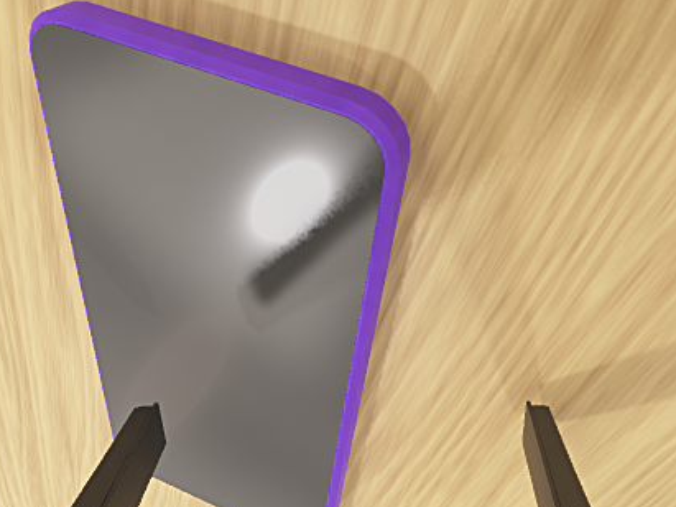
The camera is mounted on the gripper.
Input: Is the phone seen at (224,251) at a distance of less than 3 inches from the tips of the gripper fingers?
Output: yes
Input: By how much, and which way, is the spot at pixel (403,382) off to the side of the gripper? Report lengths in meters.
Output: right 0.012 meters
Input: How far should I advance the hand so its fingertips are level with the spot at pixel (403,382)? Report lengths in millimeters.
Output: roughly 12 millimeters
